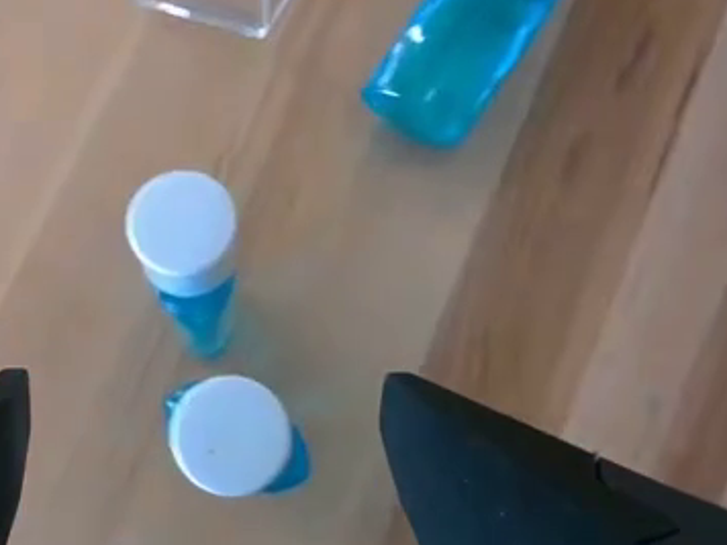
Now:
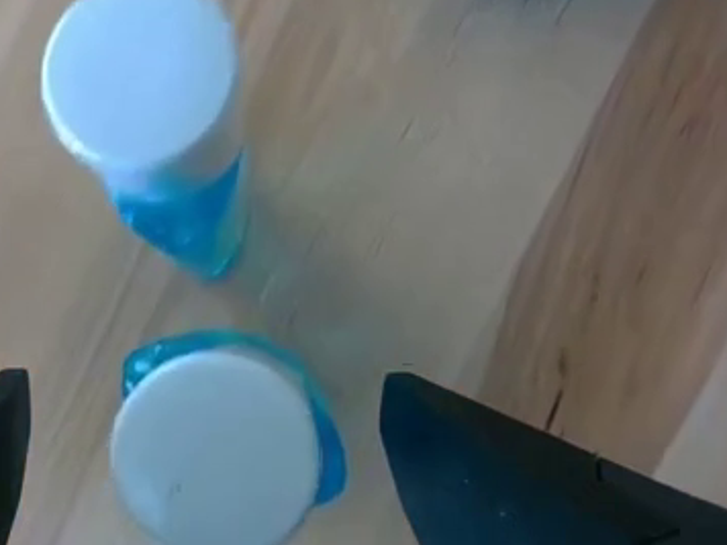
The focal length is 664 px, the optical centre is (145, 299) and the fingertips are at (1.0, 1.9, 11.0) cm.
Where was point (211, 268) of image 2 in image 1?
[214, 345]
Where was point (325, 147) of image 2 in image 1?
[290, 261]
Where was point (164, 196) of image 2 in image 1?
[192, 293]
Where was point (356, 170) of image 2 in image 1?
[312, 277]
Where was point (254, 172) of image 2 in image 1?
[243, 278]
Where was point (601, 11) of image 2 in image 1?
[471, 172]
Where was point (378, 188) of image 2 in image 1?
[329, 289]
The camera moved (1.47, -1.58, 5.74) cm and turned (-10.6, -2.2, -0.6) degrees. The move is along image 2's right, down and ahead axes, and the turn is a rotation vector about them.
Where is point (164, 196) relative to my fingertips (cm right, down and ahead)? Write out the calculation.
Match in image 1: (192, 293)
Lens distortion: small
Without the rotation = (192, 293) rotated by (10.6, 2.2, 0.6) degrees = (220, 169)
Parallax in x = 220 - 164 = 56 px
Pixels from centre = 220 - 145 = 75 px
Depth = (focal length * move right - pixels from centre * move ahead) / parallax = (664 * 1.47 - 75 * 5.74) / 56 = (976.08 - 430.5) / 56 = 545.58 / 56 = 9.7 cm
Right of the camera = (x - centre x) * depth / focal length = (164 - 145) * 9.7 / 664 = 0.3 cm
Down from the camera = (y - centre y) * depth / focal length = (196 - 299) * 9.7 / 664 = -1.5 cm
Offset = (right, down, depth) - fingertips = (0.3, -1.5, 9.7) - (1.0, 1.9, 11.0) = (-0.7, -3.4, -1.3) cm
Between the fingers? no
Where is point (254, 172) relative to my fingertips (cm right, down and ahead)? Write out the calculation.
Match in image 1: (243, 278)
Lens distortion: small, but the parallax is too slight for a reliable depth
Depth by eye: about 16.5 cm
Right of the camera = (x - centre x) * depth / focal length = (254 - 145) * 16.5 / 664 = 2.7 cm
Down from the camera = (y - centre y) * depth / focal length = (172 - 299) * 16.5 / 664 = -3.2 cm
Offset = (right, down, depth) - fingertips = (2.7, -3.2, 16.5) - (1.0, 1.9, 11.0) = (1.7, -5.1, 5.5) cm
Between the fingers? no
